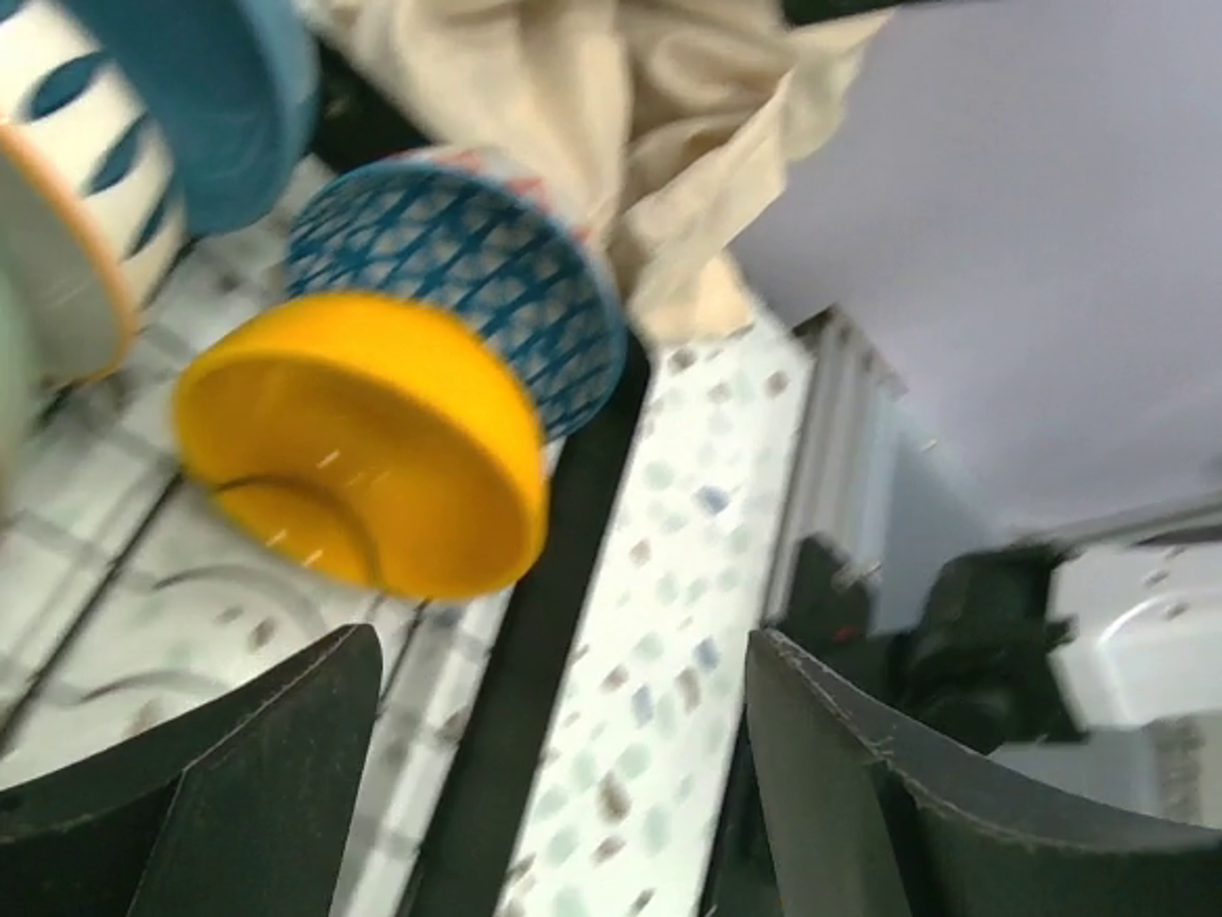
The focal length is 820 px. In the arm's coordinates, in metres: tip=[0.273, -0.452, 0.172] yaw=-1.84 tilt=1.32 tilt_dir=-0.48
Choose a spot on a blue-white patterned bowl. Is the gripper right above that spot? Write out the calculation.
Blue-white patterned bowl: at (450, 229)
Spot straight below the gripper: (262, 736)
Error right in the picture ≈ 0.004 m
Error up in the picture ≈ 0.144 m
Picture right, in the arm's axes = (cos(yaw), sin(yaw)) = (cos(-1.84), sin(-1.84)) = (-0.266, -0.964)
Picture up, in the arm's axes = (-sin(yaw), cos(yaw)) = (0.964, -0.266)
Move = error right × picture right + error up × picture up = 0.004 × (-0.266, -0.964) + 0.144 × (0.964, -0.266) = (0.138, -0.042) m
Goal = tip + move = (0.273, -0.452) + (0.138, -0.042) = (0.411, -0.494) m
Length of the move = √(0.138² + (-0.042)²) = 0.144 m
Lined up (within 0.02 m)? 0.144 ≥ 0.02, so no
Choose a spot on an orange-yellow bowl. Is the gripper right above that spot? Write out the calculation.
Orange-yellow bowl: at (404, 472)
Spot straight below the gripper: (262, 736)
Error right in the picture ≈ 0.009 m
Error up in the picture ≈ 0.073 m
Picture right, in the arm's axes = (cos(yaw), sin(yaw)) = (cos(-1.84), sin(-1.84)) = (-0.266, -0.964)
Picture up, in the arm's axes = (-sin(yaw), cos(yaw)) = (0.964, -0.266)
Move = error right × picture right + error up × picture up = 0.009 × (-0.266, -0.964) + 0.073 × (0.964, -0.266) = (0.068, -0.028) m
Goal = tip + move = (0.273, -0.452) + (0.068, -0.028) = (0.341, -0.480) m
Length of the move = √(0.068² + (-0.028)²) = 0.074 m
Lined up (within 0.02 m)? 0.074 ≥ 0.02, so no
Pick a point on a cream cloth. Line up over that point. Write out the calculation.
Cream cloth: at (664, 114)
Spot straight below the gripper: (262, 736)
Error right in the picture ≈ 0.123 m
Error up in the picture ≈ 0.302 m
Picture right, in the arm's axes = (cos(yaw), sin(yaw)) = (cos(-1.84), sin(-1.84)) = (-0.266, -0.964)
Picture up, in the arm's axes = (-sin(yaw), cos(yaw)) = (0.964, -0.266)
Move = error right × picture right + error up × picture up = 0.123 × (-0.266, -0.964) + 0.302 × (0.964, -0.266) = (0.258, -0.199) m
Goal = tip + move = (0.273, -0.452) + (0.258, -0.199) = (0.531, -0.651) m
Length of the move = √(0.258² + (-0.199)²) = 0.326 m
Already lined up (within 0.02 m)? 0.326 ≥ 0.02, so no
